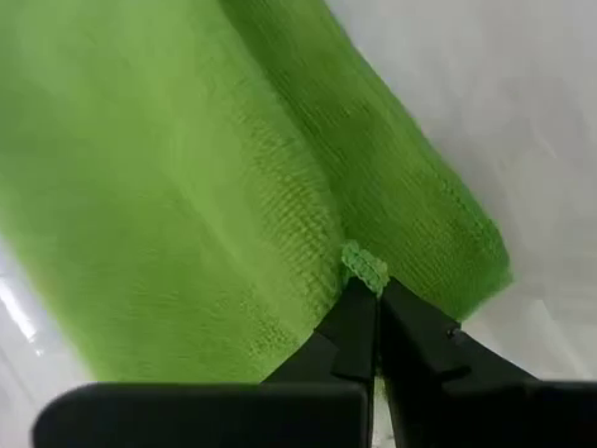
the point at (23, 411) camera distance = 8.2 in
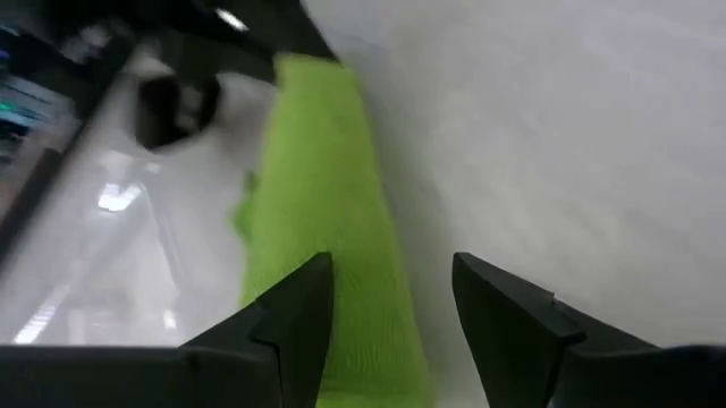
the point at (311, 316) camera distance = 3.0 in
